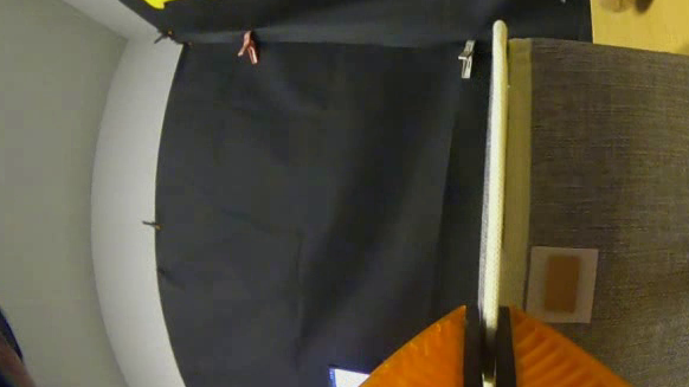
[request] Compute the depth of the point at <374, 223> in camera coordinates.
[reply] It's about 1.049 meters away.
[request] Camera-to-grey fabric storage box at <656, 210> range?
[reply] 0.128 meters from the camera.
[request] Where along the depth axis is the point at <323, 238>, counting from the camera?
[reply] 1.113 meters, roughly.
